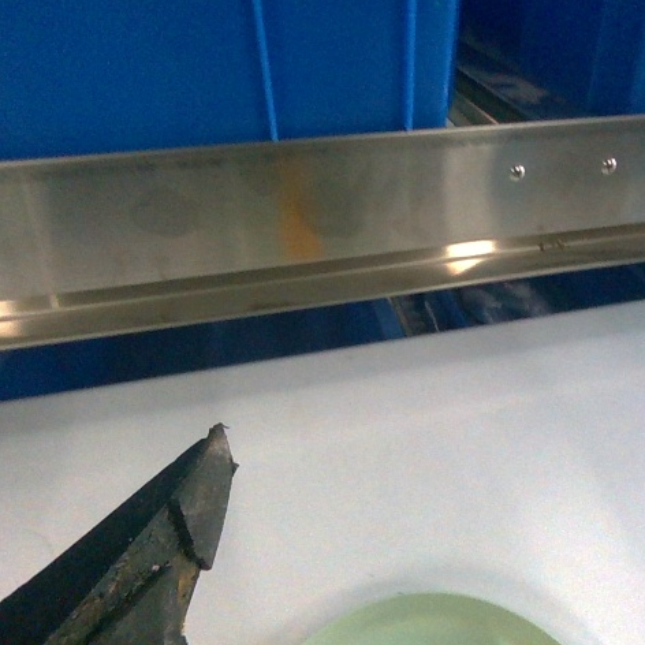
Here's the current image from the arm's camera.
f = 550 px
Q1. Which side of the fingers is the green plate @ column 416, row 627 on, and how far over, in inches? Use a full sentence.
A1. The lateral shift required before the jaws line up with the green plate @ column 416, row 627 is 0.1 inches left.

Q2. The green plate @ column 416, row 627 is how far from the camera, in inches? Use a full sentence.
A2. From where the picture was taken, the green plate @ column 416, row 627 is about 10.8 inches away.

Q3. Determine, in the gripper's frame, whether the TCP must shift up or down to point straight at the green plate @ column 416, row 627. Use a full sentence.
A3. In the gripper's frame, pointing straight at the green plate @ column 416, row 627 requires the gripper to move down.

